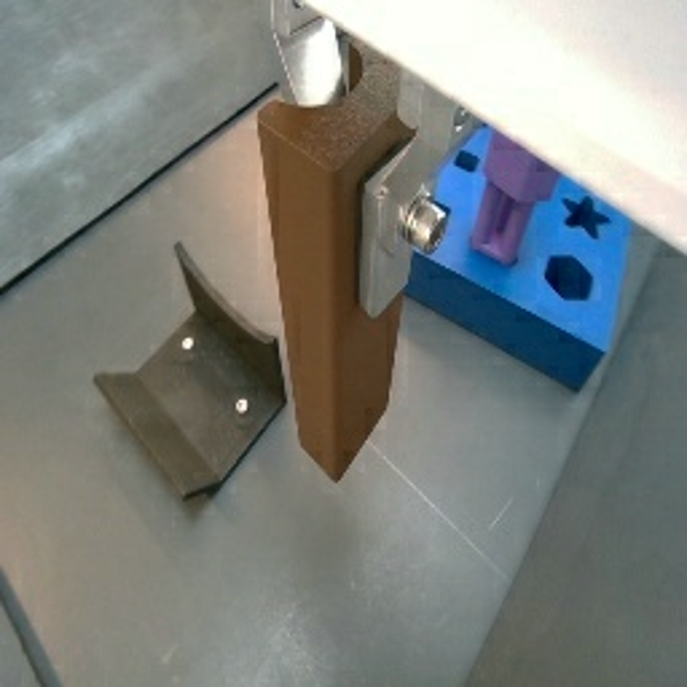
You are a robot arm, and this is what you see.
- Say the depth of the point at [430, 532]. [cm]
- 32.6 centimeters
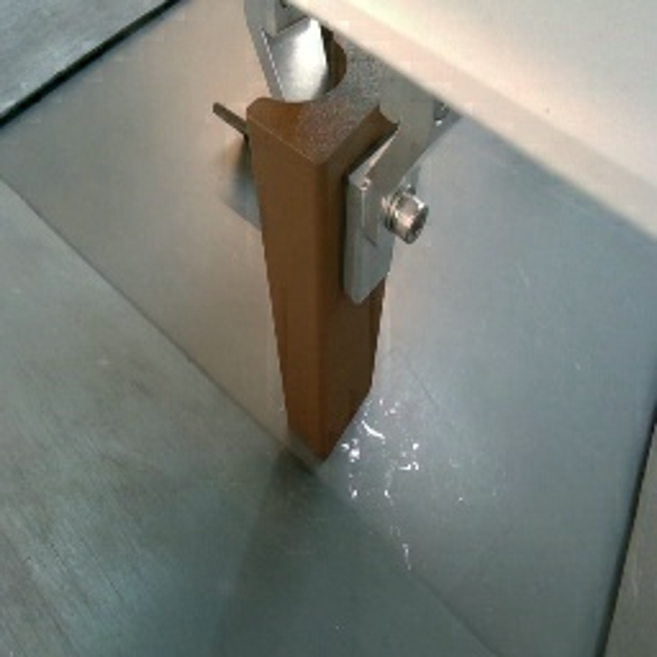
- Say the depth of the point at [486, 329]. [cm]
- 26.1 centimeters
